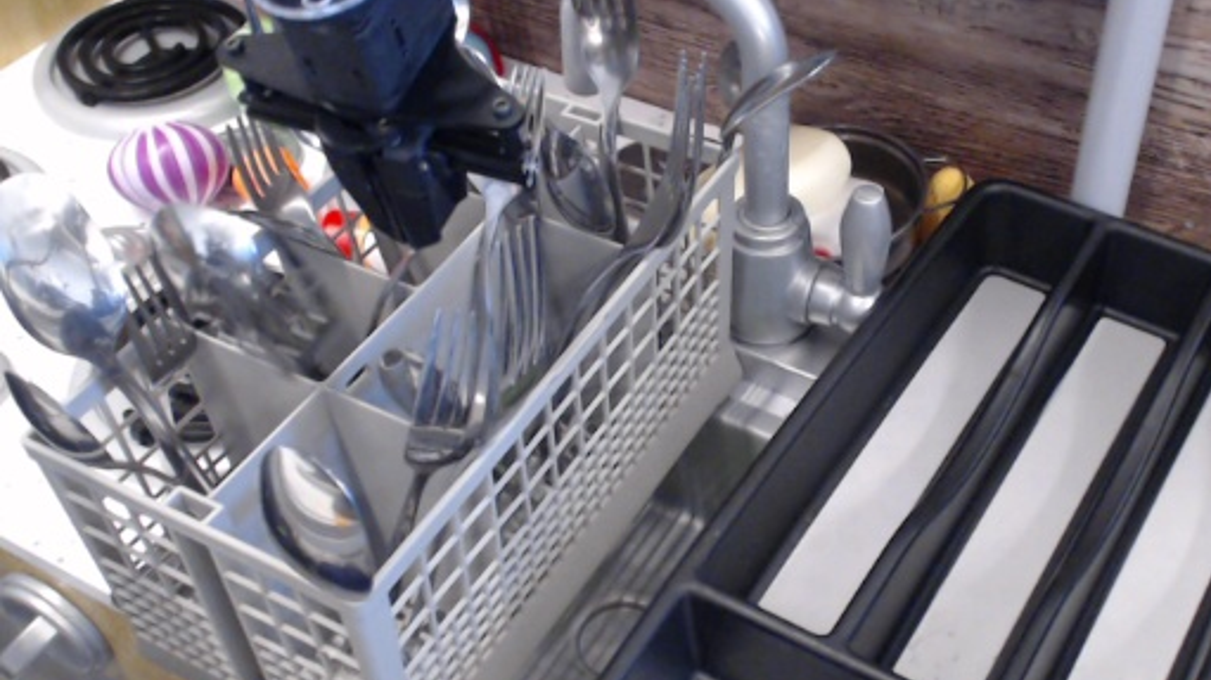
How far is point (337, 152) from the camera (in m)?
0.453
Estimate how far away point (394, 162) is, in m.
0.446
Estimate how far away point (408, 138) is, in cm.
44.3
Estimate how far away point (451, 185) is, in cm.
48.7
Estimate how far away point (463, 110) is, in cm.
42.9
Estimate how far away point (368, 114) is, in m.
0.433
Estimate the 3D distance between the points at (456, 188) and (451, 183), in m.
0.004
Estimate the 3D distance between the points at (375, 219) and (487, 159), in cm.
6.0
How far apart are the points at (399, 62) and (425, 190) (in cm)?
4.4
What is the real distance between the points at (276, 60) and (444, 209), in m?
0.073
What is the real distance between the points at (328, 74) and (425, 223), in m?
0.064
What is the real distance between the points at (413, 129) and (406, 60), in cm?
2.2
